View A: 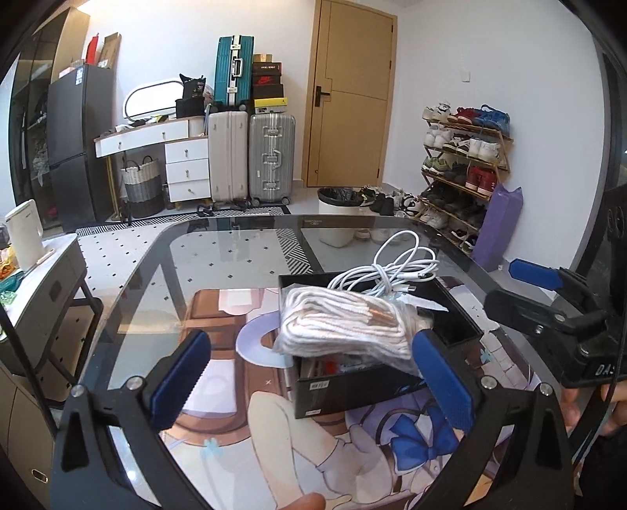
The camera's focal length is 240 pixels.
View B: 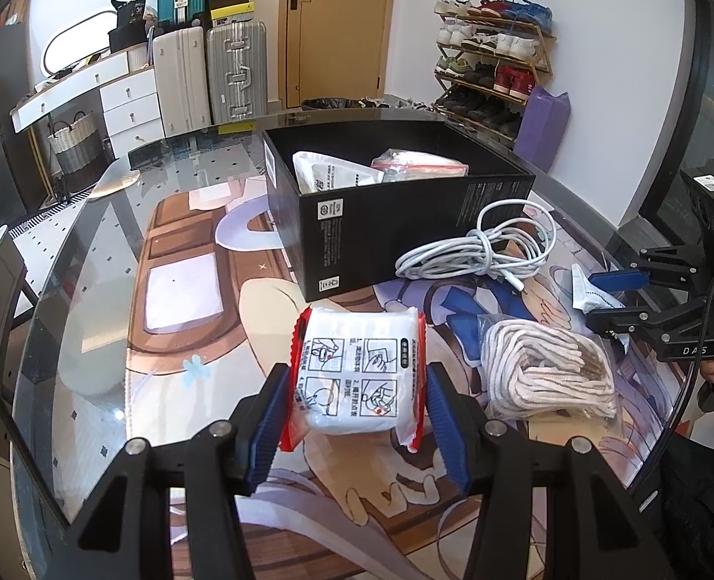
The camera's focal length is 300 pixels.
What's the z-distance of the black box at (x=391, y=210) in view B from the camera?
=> 0.158 m
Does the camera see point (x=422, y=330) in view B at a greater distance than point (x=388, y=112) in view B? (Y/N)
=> N
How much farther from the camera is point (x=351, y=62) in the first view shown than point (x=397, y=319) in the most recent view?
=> 1.647 m
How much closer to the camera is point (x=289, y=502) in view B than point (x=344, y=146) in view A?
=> 2.170 m
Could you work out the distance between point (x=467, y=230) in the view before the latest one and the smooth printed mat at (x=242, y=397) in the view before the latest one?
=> 1.739 m
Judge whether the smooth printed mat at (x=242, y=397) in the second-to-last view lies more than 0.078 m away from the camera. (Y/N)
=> Y
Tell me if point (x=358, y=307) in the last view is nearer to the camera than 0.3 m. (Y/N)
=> Y
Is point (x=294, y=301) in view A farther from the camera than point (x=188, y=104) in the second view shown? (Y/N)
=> N
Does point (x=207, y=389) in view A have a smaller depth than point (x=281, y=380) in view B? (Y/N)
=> N
